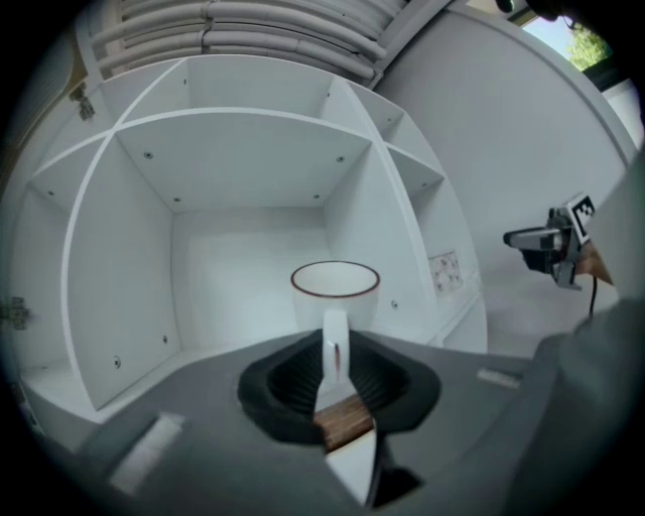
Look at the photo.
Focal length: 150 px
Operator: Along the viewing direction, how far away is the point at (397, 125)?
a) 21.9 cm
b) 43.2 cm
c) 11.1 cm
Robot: b
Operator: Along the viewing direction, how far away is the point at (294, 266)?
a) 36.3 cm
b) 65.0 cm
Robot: a
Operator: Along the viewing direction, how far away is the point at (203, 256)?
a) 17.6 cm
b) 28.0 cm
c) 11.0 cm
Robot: b
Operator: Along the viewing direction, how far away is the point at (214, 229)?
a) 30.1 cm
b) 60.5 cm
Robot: a
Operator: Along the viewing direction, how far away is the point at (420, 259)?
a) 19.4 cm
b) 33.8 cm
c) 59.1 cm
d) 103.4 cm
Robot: a
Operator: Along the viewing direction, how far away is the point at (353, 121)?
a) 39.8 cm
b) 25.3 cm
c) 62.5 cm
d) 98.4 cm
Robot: b
